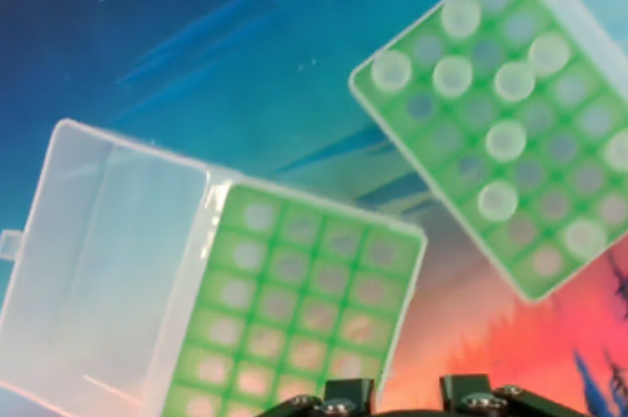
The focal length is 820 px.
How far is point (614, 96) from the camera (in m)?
0.336
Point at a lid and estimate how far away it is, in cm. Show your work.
Pixel: (109, 252)
Opposite edges: (52, 409), (142, 143)
Apparent size = √((142 - 52)² + (409 - 143)²) = 281 px
Physical size ≈ 15.6 cm
Distance from the camera = focal length × physical size / apparent size = 820 × 15.6 / 281 = 45.5 cm
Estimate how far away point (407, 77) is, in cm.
32.5
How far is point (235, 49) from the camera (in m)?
0.475
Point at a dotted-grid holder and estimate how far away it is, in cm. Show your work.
Pixel: (496, 107)
Opposite edges: (424, 17), (610, 242)
Apparent size = √((610 - 424)² + (242 - 17)²) = 292 px
Physical size ≈ 11.8 cm
Distance from the camera = focal length × physical size / apparent size = 820 × 11.8 / 292 = 33.1 cm
